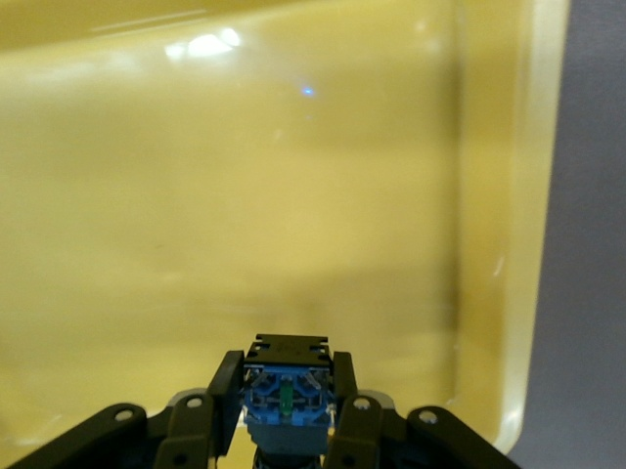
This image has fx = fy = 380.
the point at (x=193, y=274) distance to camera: 7.6 inches
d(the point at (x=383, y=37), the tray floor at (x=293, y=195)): 3.0 inches
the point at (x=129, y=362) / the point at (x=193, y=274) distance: 2.8 inches
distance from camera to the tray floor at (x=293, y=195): 6.9 inches
